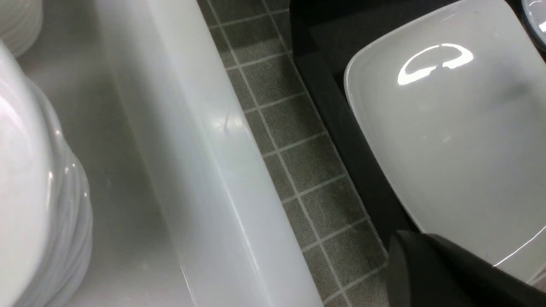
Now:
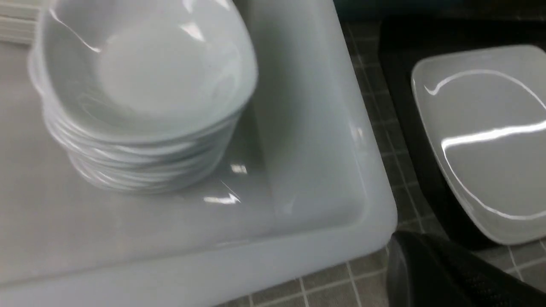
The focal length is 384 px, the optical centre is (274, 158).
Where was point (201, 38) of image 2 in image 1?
out of view
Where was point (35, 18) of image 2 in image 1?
out of view
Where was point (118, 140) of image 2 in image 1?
out of view
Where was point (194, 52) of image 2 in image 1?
out of view
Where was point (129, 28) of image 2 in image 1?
out of view
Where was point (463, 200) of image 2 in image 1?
[437, 222]
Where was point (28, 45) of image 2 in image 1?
out of view
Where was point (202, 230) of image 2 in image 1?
out of view
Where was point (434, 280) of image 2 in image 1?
on the gripper
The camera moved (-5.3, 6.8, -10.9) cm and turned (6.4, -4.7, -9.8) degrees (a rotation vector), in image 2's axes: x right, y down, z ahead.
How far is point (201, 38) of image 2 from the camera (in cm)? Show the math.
Match in image 1: out of view, so can't triangulate
Estimated depth ≈ 27.3 cm
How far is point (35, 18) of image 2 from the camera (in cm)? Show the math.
Match in image 1: out of view, so can't triangulate
Estimated depth ≈ 30.4 cm
